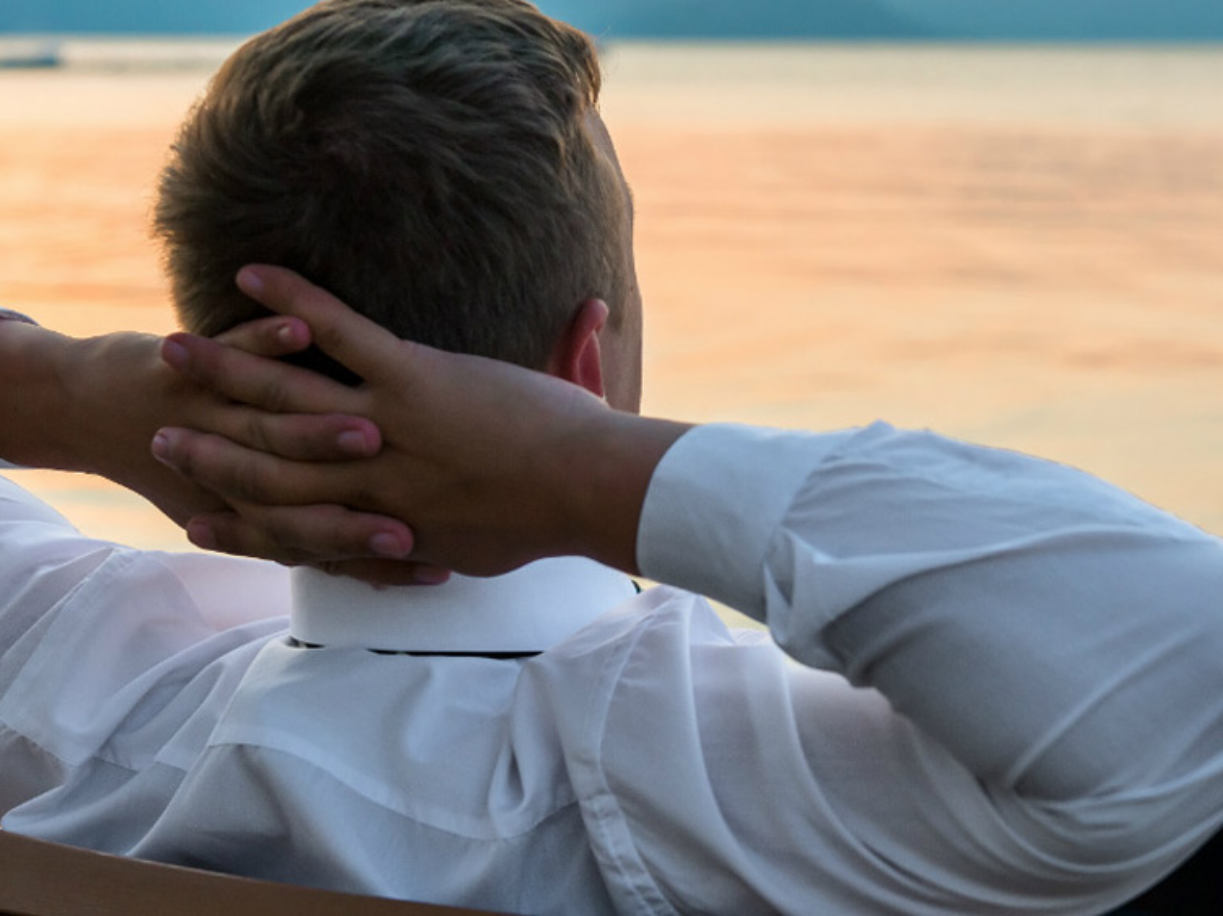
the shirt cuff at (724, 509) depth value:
907mm
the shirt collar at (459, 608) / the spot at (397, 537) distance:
99mm
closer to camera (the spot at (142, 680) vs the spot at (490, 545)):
The spot at (490, 545)
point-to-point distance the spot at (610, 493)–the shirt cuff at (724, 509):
46mm
